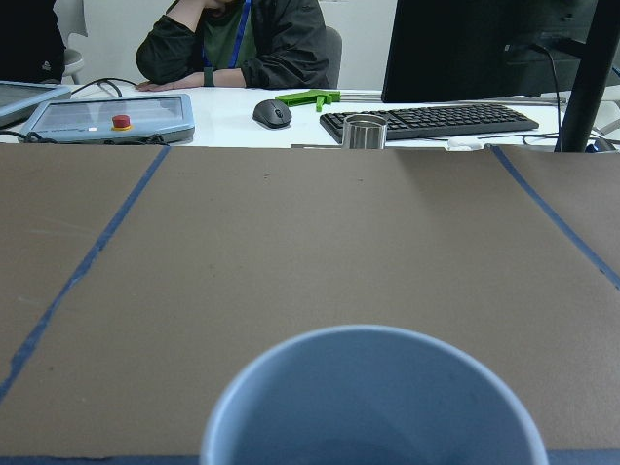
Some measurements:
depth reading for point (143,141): 0.807 metres.
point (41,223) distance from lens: 0.392 metres.
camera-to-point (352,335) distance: 0.154 metres.
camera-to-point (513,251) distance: 0.375 metres.
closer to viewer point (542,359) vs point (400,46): Point (542,359).
